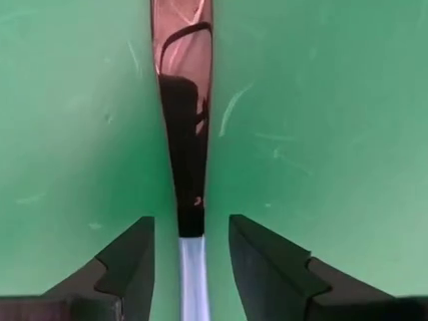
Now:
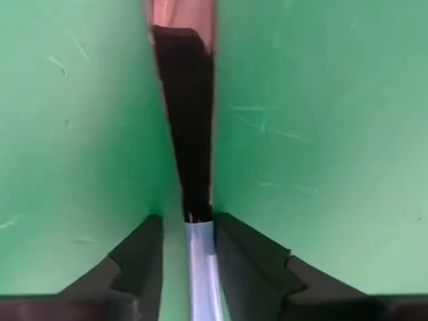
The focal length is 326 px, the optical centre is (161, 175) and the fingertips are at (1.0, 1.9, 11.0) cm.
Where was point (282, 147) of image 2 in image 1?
[287, 172]
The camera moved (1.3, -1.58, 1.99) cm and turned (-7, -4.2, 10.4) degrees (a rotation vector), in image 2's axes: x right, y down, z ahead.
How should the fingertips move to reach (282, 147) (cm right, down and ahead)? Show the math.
Same point in image 1: (287, 172)
Lens distortion: small
Corrected for the turn = (287, 172) rotated by (7, 4.2, -10.4) degrees = (311, 105)
Shift in y = 105 - 147 = -42 px
Pixels from centre = 105 - 175 = -70 px
Depth = (focal length × move down - pixels from centre × move ahead) / shift = (326 × (-1.58) - (-70) × 1.99) / (-42) = (-515.08 - (-139.3)) / (-42) = -375.78 / (-42) = 8.9 cm
Right of the camera = (x - centre x) × depth / focal length = (282 - 161) × 8.9 / 326 = 3.3 cm
Down from the camera = (y - centre y) × depth / focal length = (147 - 175) × 8.9 / 326 = -0.8 cm
From the fingertips = (right, down, depth) - fingertips = (3.3, -0.8, 8.9) - (1.0, 1.9, 11.0) = (2.3, -2.7, -2.1) cm
Would the fingertips close on that exact spot? no
